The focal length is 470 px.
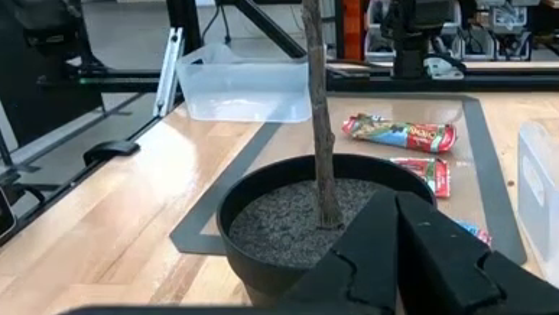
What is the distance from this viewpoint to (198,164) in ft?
1.80

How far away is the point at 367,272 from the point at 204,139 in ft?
1.84

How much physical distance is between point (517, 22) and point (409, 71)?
5.368 feet

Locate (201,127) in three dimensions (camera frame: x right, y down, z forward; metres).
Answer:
(-0.103, -0.041, 0.657)

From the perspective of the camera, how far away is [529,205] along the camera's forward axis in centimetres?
35.0

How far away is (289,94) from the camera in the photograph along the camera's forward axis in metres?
0.63

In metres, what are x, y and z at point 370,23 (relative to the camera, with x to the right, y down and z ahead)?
(0.469, -0.687, 2.337)

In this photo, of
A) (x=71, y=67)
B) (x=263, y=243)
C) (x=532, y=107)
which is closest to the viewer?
(x=263, y=243)

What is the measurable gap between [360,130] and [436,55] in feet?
0.89

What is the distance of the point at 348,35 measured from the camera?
247.0 centimetres

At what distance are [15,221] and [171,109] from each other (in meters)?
0.33

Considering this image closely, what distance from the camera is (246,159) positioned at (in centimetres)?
55.0

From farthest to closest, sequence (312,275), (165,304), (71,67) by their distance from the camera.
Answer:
1. (71,67)
2. (165,304)
3. (312,275)

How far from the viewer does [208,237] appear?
16.18 inches

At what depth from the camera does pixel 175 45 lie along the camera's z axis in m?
0.75

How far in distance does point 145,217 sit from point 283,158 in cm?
16.4

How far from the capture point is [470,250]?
72 millimetres

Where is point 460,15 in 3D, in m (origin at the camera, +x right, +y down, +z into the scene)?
(0.890, -0.702, 2.180)

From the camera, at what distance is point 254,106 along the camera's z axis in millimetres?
647

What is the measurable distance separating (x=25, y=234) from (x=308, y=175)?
0.921 feet

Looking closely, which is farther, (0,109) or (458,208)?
(0,109)

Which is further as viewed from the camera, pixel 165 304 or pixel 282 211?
pixel 165 304

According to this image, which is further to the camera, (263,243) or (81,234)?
(81,234)
